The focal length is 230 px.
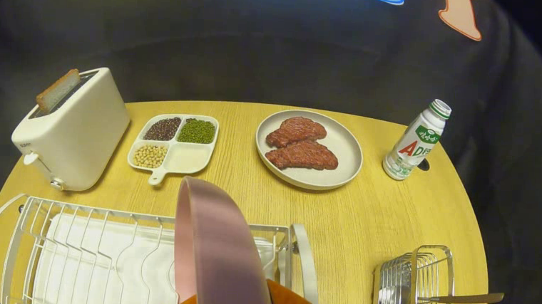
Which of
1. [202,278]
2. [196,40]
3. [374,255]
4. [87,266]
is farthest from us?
[196,40]

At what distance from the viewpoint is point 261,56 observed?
1.589 ft

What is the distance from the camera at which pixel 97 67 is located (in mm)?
427

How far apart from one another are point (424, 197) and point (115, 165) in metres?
0.603

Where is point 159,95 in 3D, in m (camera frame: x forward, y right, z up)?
(0.527, -0.271, 0.174)

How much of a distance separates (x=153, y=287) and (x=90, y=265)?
106 millimetres

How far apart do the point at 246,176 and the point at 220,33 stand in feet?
1.159

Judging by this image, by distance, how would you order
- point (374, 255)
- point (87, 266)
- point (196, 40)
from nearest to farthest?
point (87, 266), point (374, 255), point (196, 40)

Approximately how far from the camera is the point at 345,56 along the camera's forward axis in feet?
1.596

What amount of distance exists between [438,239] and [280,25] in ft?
1.854

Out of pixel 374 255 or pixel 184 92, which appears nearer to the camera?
pixel 374 255

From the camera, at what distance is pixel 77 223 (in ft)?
0.827

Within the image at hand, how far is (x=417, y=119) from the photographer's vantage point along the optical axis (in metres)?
0.349

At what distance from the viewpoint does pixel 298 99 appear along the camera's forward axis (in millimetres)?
573

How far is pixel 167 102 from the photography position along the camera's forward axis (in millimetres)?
528

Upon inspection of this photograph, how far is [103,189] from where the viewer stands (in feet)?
1.065

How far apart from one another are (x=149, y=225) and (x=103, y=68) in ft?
1.151

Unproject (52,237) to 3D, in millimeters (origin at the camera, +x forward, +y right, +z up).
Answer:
(222, -345, -134)

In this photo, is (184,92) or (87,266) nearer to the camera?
(87,266)

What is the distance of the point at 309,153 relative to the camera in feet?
1.334

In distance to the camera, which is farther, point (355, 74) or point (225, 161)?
point (355, 74)

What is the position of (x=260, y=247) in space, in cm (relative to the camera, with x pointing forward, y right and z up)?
(27.3, -1.1, -13.8)

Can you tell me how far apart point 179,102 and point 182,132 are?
0.151 meters
